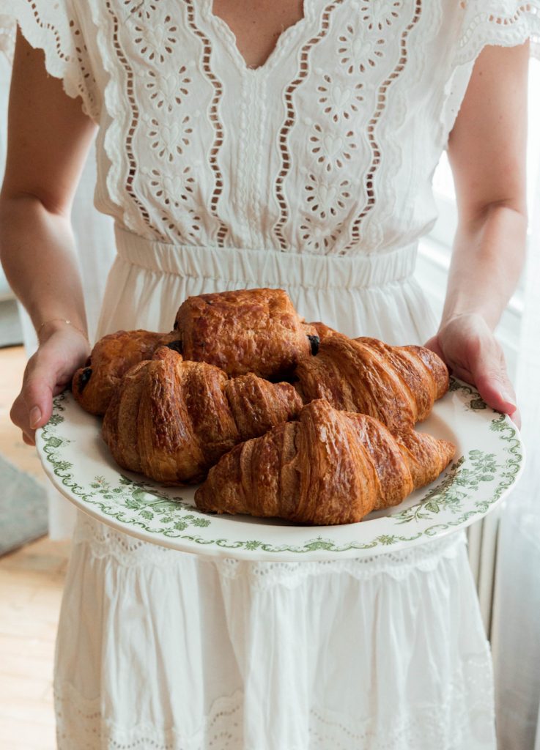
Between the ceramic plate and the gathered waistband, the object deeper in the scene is the gathered waistband.
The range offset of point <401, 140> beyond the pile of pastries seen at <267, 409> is 15.3 centimeters.
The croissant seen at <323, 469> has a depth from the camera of 80.0 centimeters.
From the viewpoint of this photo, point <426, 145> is 102.7 centimeters away.
